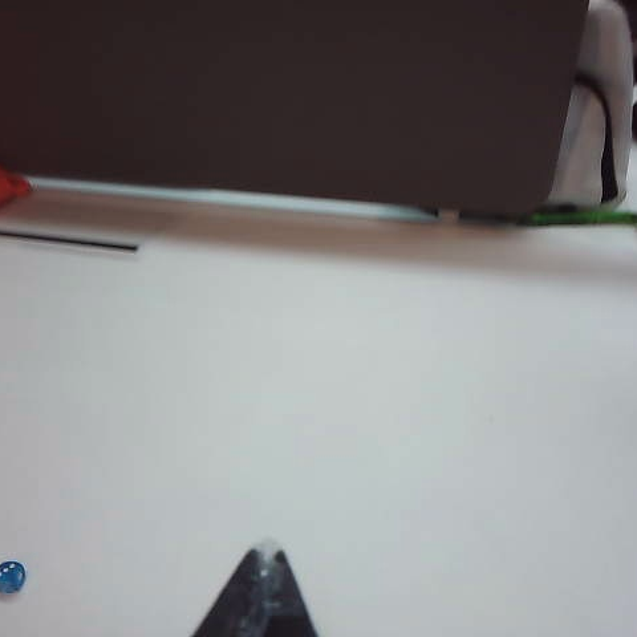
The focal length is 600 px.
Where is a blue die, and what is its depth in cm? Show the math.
Position in the image: (9, 577)
Endpoints: (9, 560), (9, 593)
Span in the image = 593 − 560 = 33 px
Physical span ≈ 1.7 cm
Distance = focal length × physical span / span in the image = 600 × 1.7 / 33 = 30.9 cm
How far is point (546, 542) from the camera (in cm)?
34.2
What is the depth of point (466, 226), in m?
0.684
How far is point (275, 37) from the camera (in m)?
0.605
